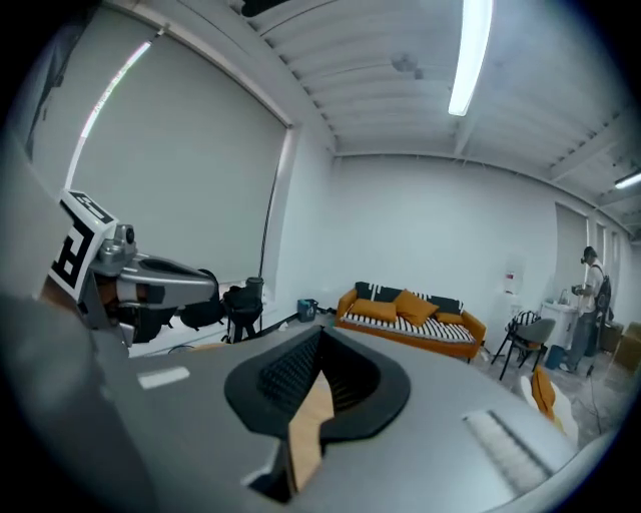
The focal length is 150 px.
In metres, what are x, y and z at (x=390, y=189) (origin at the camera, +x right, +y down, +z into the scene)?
(1.028, -0.988, 2.112)

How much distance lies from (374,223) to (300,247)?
1.158m

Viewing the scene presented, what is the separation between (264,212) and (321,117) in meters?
1.605

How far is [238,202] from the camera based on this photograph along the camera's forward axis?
1318mm

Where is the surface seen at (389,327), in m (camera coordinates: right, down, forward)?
(0.722, 0.802, 1.488)

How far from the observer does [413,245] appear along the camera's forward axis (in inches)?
77.99

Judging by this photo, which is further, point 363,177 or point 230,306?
point 363,177

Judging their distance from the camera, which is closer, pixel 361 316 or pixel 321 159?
pixel 361 316

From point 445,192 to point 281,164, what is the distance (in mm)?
2299

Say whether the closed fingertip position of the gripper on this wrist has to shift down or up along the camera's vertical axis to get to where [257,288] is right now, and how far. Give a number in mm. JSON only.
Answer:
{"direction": "down", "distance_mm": 297}

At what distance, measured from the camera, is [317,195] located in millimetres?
2175

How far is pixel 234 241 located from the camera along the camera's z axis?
1.360 meters

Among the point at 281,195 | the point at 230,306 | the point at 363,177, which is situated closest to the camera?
the point at 230,306

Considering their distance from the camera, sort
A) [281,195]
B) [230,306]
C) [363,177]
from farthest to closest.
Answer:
[363,177] > [281,195] > [230,306]

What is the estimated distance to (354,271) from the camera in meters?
2.339

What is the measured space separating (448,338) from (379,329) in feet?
2.565

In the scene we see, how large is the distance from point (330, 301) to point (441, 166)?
2813 millimetres

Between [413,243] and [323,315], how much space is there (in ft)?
5.850

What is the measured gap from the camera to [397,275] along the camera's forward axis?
6.794ft

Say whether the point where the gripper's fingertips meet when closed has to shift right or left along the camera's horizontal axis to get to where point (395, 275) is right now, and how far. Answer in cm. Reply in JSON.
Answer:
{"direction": "right", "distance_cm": 106.2}

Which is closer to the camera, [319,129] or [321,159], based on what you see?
[319,129]

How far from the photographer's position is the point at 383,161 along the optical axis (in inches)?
84.58

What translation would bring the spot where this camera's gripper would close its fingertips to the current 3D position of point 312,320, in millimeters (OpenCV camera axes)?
(-147, 942, 2055)

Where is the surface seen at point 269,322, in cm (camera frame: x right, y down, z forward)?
(-62.4, 79.8, 162.9)

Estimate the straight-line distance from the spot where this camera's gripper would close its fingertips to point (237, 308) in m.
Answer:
1.343

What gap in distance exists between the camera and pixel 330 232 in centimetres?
249.8

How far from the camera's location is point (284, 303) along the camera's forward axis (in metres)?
1.845
